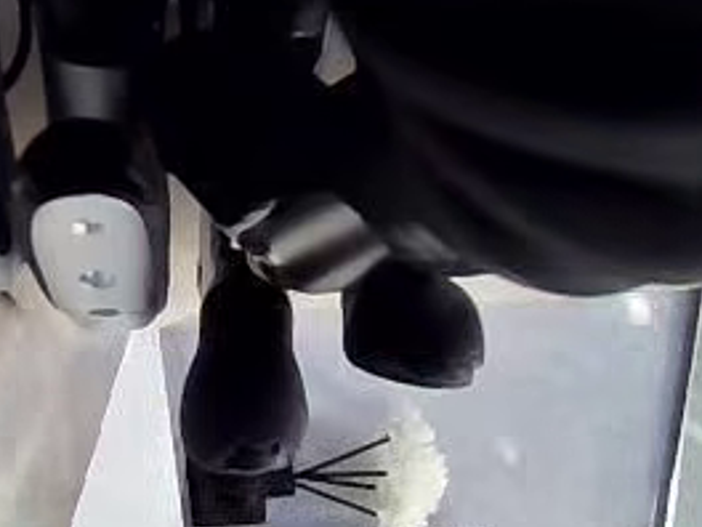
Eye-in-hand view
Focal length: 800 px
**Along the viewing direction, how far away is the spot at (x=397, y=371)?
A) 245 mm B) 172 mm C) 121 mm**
C) 121 mm

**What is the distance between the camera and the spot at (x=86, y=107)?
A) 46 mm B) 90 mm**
B) 90 mm

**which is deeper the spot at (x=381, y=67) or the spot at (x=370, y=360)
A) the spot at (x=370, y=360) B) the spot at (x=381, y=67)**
A) the spot at (x=370, y=360)

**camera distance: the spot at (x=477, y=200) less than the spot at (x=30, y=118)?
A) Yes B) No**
A) Yes

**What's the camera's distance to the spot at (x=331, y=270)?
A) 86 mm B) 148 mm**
A) 86 mm

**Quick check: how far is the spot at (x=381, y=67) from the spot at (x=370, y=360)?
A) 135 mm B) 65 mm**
B) 65 mm

